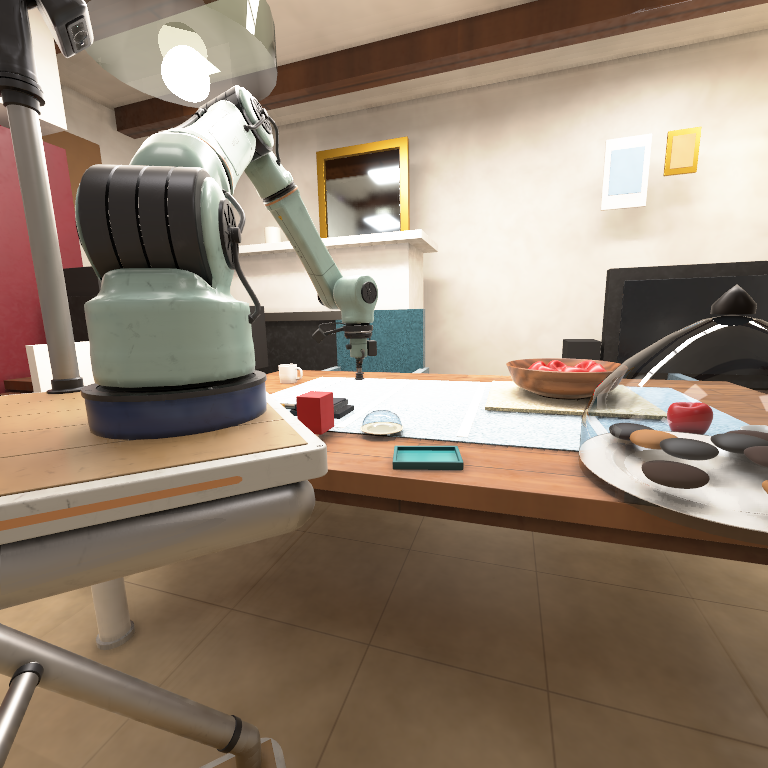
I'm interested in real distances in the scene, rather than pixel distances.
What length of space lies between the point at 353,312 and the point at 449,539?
141.6cm

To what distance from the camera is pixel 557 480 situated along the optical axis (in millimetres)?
752

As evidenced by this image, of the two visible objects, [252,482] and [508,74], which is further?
[508,74]

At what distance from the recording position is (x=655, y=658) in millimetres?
1205

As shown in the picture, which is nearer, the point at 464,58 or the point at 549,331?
the point at 464,58

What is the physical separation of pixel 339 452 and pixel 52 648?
59.3 cm

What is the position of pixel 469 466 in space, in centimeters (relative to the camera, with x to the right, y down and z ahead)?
(18.5, 17.8, 83.0)

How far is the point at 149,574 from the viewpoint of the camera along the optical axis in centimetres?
165.4

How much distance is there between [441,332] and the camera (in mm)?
3861

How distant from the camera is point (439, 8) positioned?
2520 millimetres

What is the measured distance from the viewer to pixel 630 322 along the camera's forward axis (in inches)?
96.09

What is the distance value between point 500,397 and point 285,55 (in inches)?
126.52

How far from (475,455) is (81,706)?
132.3 centimetres

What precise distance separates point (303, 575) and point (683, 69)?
4.364 metres

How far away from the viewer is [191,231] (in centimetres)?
33.8

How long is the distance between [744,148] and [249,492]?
4288mm

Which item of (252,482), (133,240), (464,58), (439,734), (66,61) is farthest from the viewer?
(66,61)

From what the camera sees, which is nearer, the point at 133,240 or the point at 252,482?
the point at 252,482

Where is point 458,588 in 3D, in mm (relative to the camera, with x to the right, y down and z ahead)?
(296, 814, 1530)

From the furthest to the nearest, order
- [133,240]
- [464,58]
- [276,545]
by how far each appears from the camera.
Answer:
1. [464,58]
2. [276,545]
3. [133,240]

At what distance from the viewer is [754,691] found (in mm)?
1094

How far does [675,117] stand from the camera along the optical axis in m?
3.009

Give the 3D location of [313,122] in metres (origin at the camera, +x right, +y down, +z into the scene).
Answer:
(-0.714, -2.649, 3.896)
